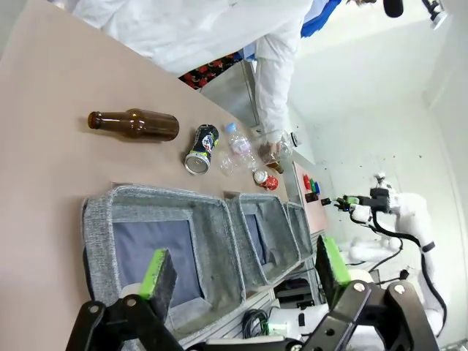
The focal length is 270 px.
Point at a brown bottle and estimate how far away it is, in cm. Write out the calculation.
Location: (135, 123)
Endpoints: (131, 137), (135, 109)
Apparent size = √((135 − 131)² + (137 − 109)²) = 28 px
Physical size ≈ 4.7 cm
Distance from the camera = focal length × physical size ÷ apparent size = 270 × 4.7 ÷ 28 = 45.3 cm
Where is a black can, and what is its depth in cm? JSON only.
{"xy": [197, 159], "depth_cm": 56.2}
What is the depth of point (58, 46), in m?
0.329
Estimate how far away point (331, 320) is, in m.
0.074
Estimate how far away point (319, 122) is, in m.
3.470
